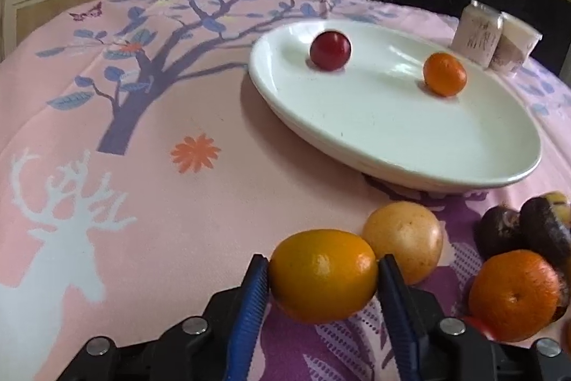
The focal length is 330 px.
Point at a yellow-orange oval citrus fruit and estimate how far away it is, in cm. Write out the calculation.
Location: (324, 275)
Edges: (269, 276), (376, 276)
Span in the image = 376 − 269 = 107 px
Actual span ≈ 3.6 cm
Depth = focal length × actual span / span in the image = 330 × 3.6 / 107 = 11.1 cm
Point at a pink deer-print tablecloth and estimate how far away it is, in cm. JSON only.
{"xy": [58, 162], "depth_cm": 16.6}
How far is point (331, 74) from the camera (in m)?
0.293
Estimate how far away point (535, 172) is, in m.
0.262
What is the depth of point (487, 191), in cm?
22.6
